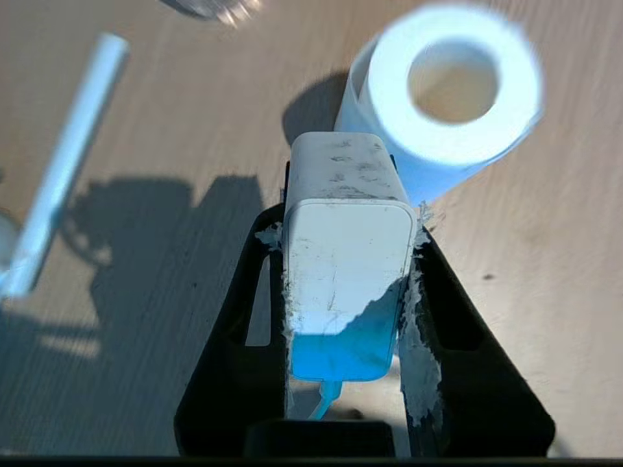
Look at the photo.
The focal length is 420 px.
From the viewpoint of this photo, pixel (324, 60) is 28.7 cm away.
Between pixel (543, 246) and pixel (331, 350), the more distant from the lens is pixel (543, 246).
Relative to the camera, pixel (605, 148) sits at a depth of 28.2 cm.
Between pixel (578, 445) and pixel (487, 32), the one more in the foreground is pixel (487, 32).
